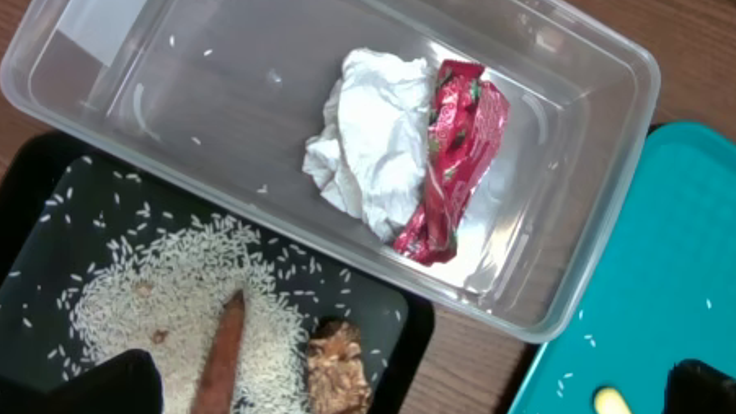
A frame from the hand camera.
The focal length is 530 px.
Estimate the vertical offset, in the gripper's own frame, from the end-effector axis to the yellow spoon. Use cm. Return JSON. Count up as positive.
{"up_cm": -24.1}
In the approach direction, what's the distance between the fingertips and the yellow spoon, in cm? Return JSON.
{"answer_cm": 21.1}
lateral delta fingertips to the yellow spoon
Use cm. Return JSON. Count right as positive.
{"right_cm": 14.6}
